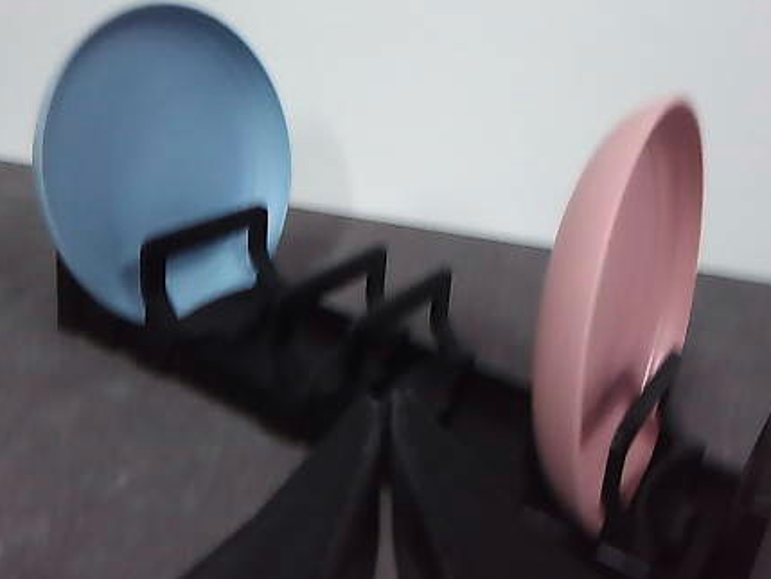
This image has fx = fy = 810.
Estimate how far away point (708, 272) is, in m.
0.738
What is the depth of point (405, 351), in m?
0.503
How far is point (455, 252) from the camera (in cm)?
71.7
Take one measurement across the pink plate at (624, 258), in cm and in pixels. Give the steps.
Physical span: about 16.6 cm
Opposite edges: (570, 509), (660, 102)
Span in pixels = sqrt((660 - 570)^2 + (509 - 102)^2) = 417 px
